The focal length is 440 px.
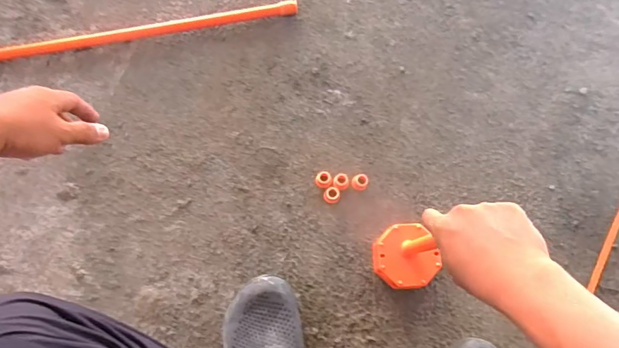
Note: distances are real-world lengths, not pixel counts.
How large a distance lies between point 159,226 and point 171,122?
0.603 feet

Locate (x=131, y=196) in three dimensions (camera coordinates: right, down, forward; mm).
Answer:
(-301, 39, 754)

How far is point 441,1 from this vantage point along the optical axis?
2.749 ft

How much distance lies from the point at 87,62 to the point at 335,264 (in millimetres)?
572

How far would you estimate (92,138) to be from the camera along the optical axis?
476mm

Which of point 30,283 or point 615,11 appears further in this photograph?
point 615,11

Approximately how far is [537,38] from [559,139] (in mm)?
208

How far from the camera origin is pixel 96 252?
0.733 meters

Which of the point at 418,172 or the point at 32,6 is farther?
the point at 32,6

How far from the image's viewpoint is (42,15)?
0.844 metres

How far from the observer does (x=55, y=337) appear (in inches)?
10.90

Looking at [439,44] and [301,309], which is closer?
[301,309]

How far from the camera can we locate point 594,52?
798 mm

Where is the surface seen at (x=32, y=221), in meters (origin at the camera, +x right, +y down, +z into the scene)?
(-0.463, 0.079, 0.754)

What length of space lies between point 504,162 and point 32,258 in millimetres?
816

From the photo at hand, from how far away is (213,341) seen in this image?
696 mm

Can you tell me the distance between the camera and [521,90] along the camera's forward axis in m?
0.790

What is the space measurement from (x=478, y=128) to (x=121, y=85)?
64.0 centimetres

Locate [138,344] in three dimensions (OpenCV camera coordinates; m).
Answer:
(-0.128, 0.128, 0.334)

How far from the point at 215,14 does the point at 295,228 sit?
0.431 meters

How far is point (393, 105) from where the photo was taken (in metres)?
0.787
